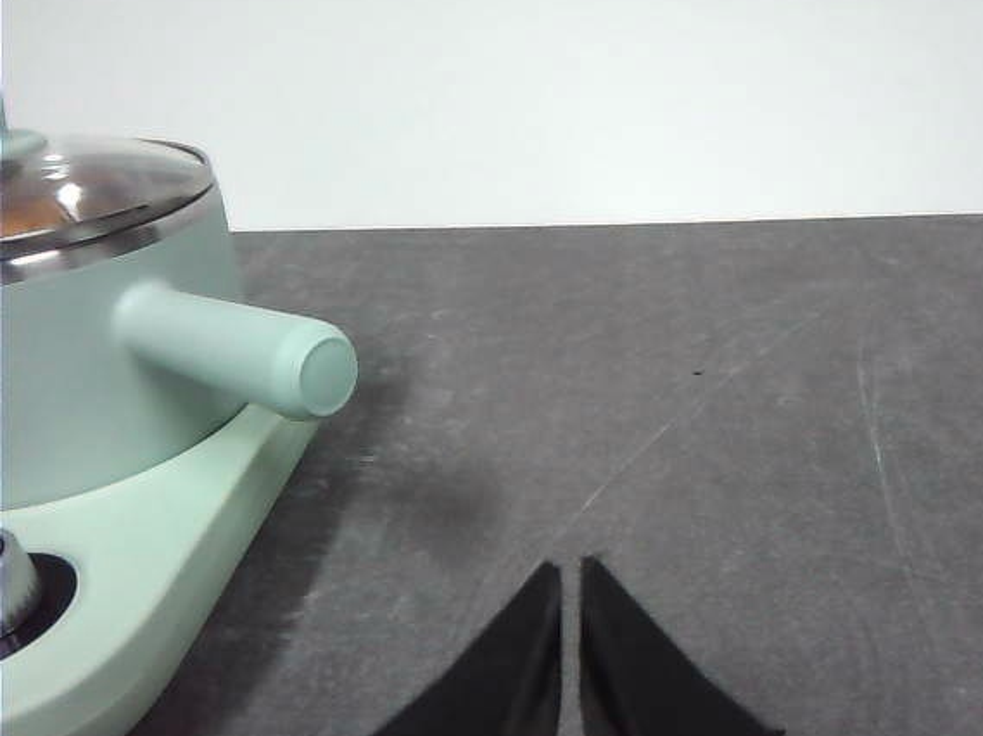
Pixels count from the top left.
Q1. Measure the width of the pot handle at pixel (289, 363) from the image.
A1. 2.8 cm.

